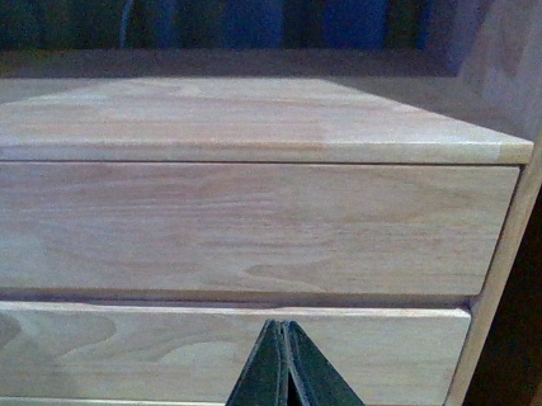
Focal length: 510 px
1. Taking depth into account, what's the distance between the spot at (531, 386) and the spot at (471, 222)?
Approx. 0.349 metres.
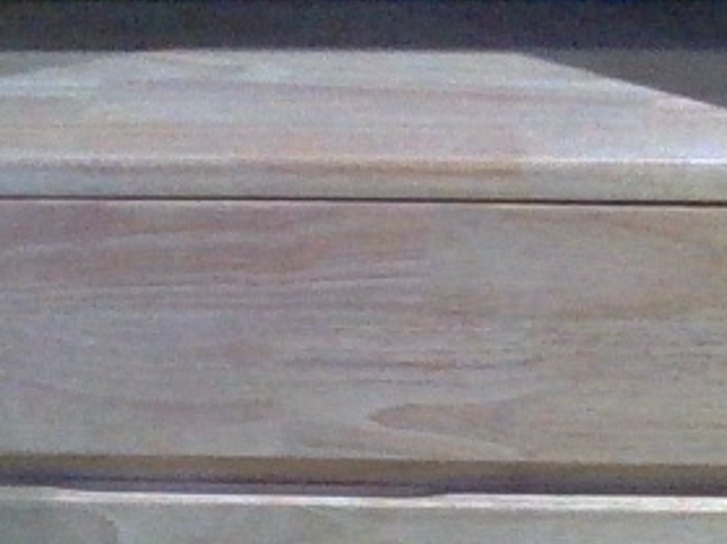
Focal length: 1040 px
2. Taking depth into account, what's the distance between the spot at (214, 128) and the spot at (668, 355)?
Approx. 0.220 metres.
